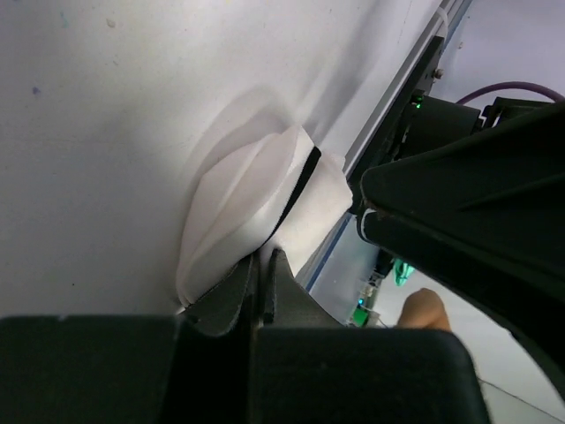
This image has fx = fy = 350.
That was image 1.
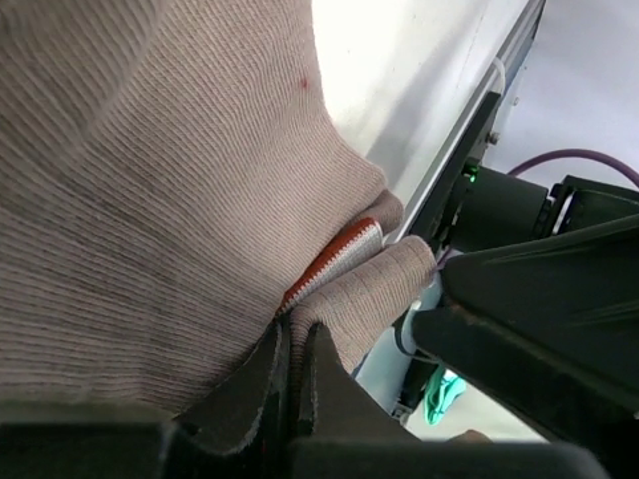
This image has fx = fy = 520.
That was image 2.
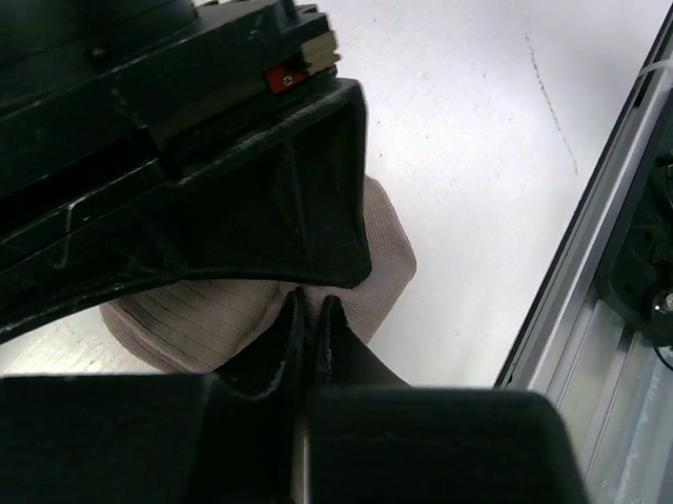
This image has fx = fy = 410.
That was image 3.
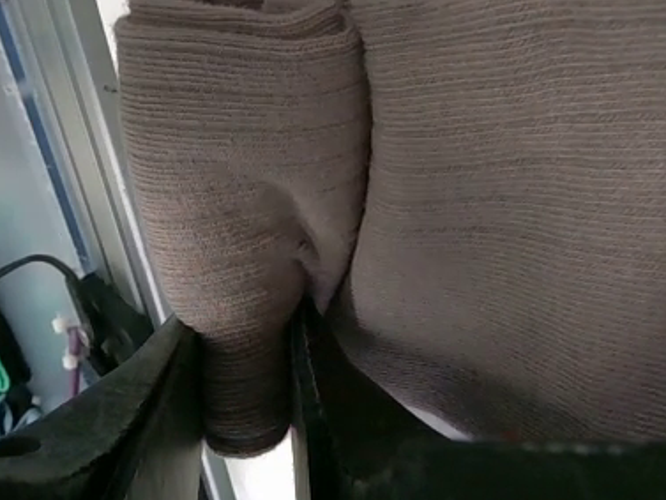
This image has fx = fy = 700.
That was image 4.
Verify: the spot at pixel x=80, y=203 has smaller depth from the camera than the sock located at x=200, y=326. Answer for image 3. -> yes
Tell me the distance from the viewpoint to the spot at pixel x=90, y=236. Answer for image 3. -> 7.8 cm
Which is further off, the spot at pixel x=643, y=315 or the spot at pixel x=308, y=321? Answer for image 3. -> the spot at pixel x=643, y=315
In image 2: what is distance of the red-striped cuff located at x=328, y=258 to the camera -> 14.9 cm
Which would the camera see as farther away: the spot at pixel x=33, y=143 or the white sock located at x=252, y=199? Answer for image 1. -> the white sock located at x=252, y=199
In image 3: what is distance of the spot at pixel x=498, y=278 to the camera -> 21.4 cm
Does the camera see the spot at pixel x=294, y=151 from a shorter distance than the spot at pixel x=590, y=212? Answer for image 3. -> yes
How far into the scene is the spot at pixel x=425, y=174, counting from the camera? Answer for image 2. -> 32.0 cm
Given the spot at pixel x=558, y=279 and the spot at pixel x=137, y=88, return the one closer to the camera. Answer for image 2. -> the spot at pixel x=137, y=88
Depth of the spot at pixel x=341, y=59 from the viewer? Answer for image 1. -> 17.5 cm
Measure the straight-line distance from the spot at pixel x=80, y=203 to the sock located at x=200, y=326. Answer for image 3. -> 8.7 cm
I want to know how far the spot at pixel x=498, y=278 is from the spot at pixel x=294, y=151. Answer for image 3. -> 14.8 cm
